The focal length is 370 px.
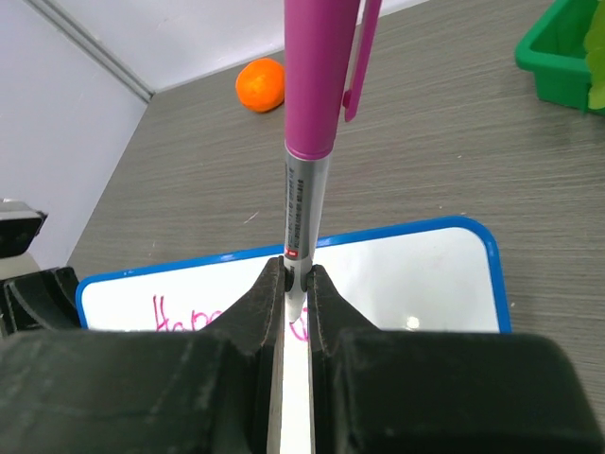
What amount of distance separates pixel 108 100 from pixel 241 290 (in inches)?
29.34

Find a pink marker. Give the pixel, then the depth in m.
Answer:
[312,113], 0.072 m

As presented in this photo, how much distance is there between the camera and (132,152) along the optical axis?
0.74m

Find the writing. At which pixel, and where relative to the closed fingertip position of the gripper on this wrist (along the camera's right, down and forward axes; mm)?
(180, 317), offset (-82, 44, 103)

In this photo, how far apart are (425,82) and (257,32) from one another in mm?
355

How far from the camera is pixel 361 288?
204 millimetres

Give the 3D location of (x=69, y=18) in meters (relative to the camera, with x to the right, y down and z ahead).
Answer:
(-0.459, -0.407, 0.717)

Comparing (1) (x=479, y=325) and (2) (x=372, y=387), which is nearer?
(2) (x=372, y=387)

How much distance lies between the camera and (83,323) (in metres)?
0.28

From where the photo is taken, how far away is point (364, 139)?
1.429 ft

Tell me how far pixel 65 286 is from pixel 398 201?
12.16 inches

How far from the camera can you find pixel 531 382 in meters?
0.03

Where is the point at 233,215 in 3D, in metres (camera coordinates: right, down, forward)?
(-0.093, -0.015, 0.493)

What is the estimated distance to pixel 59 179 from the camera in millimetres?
712

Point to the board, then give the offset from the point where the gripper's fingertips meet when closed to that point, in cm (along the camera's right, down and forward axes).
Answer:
(426,284), offset (6.6, 1.2, 4.0)

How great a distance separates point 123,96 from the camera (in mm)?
822

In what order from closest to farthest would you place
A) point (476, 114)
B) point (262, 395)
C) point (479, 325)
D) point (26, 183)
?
point (262, 395) < point (479, 325) < point (476, 114) < point (26, 183)

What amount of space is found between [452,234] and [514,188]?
17.4 centimetres

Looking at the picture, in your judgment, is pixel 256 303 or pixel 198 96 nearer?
pixel 256 303

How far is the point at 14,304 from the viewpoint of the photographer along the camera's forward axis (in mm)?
269
